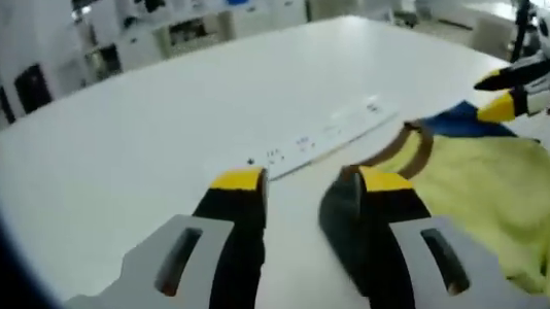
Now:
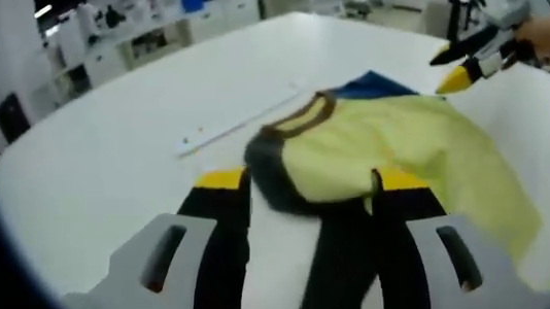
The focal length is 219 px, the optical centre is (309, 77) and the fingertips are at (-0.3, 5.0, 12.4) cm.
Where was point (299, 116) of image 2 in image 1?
[390, 156]
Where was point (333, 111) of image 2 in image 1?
[431, 152]
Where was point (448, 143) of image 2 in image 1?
[548, 200]
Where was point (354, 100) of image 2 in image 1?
[453, 138]
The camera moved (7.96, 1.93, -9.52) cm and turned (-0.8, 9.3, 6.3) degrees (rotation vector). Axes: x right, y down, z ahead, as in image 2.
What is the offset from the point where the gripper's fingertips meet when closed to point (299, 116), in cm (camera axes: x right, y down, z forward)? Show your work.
In image 1: (390, 156)
Lens distortion: too large to triangulate
Estimated depth: about 33.5 cm
Right of the camera = (x - centre x) * depth / focal length = (299 - 309) * 33.5 / 219 = -1.5 cm
Down from the camera = (y - centre y) * depth / focal length = (116 - 77) * 33.5 / 219 = 6.0 cm
From the fingertips = (right, down, depth) - fingertips = (-1.5, 6.0, 33.5) - (-0.3, 5.0, 12.4) = (-1.2, 1.0, 21.1) cm
If I closed now, would that point be between the fingertips? no
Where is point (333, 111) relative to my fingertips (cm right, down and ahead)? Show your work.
In image 1: (431, 152)
Lens distortion: too large to triangulate
Estimated depth: about 33.2 cm
Right of the camera: about 3.7 cm
Down from the camera: about 5.3 cm
From the fingertips = (right, down, depth) - fingertips = (3.7, 5.3, 33.2) - (-0.3, 5.0, 12.4) = (4.0, 0.3, 20.8) cm
If I closed now, would that point be between the fingertips? no
